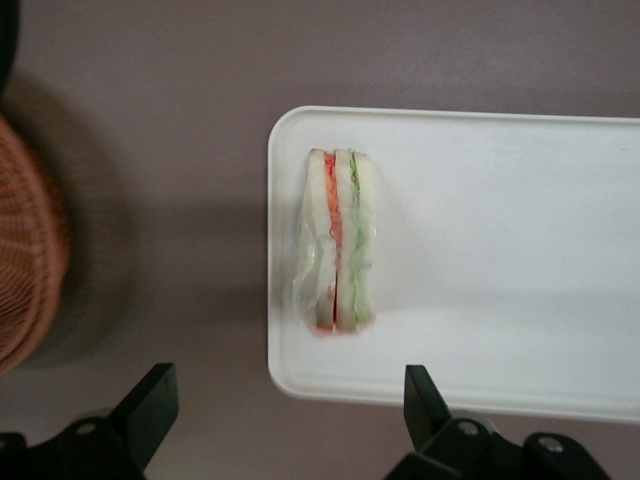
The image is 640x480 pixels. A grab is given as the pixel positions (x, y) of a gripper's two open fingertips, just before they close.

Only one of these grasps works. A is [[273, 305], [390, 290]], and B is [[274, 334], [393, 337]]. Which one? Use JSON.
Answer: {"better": "A", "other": "misses"}

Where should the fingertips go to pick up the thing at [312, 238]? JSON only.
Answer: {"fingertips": [[286, 270], [397, 272]]}

